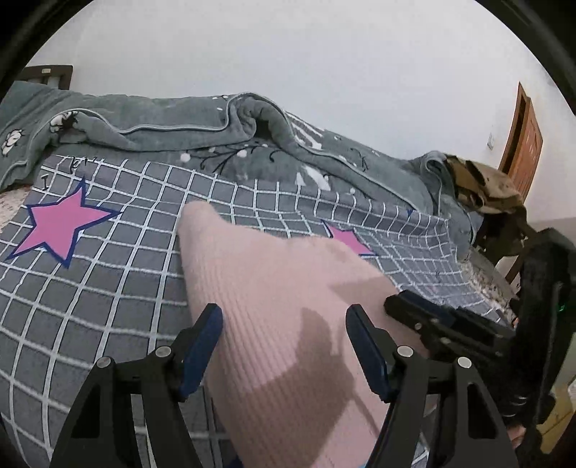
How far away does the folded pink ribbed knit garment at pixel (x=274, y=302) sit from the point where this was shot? 14.6 cm
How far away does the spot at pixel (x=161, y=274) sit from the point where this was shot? 20.0 cm
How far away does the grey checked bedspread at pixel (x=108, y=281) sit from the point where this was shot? 16.3 cm
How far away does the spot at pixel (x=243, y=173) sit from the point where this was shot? 40.2 cm
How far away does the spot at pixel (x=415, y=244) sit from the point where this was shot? 53.9 cm
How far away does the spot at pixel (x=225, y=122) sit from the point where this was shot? 38.4 cm
